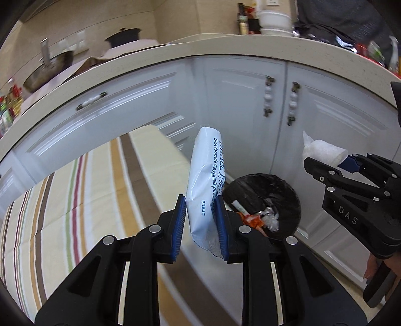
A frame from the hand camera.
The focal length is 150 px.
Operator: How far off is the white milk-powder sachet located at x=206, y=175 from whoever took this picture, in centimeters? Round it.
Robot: 13 centimeters
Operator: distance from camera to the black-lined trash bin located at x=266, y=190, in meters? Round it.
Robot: 0.53 meters
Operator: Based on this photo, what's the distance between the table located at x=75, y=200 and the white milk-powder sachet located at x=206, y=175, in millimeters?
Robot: 281 millimeters
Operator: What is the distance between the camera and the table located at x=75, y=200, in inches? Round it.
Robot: 9 inches
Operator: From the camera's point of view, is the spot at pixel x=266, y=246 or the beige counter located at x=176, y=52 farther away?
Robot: the beige counter located at x=176, y=52
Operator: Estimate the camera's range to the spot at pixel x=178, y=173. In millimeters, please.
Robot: 255 millimeters
